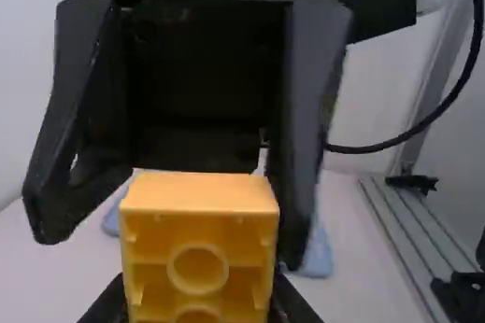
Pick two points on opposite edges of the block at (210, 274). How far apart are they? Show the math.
Real span: about 3.0 cm
Opposite edges: (123, 274), (272, 274)
Apparent span = 272 - 123 = 149 px
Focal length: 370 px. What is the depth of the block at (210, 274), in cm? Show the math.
Depth = focal length * real span / apparent span = 370 * 3.0 / 149 = 7.4 cm
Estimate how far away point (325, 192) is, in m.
0.844
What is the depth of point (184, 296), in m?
0.076
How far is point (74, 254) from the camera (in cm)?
54.3
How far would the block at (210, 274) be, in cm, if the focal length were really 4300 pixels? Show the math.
Depth = focal length * real span / apparent span = 4300 * 3.0 / 149 = 86.6 cm
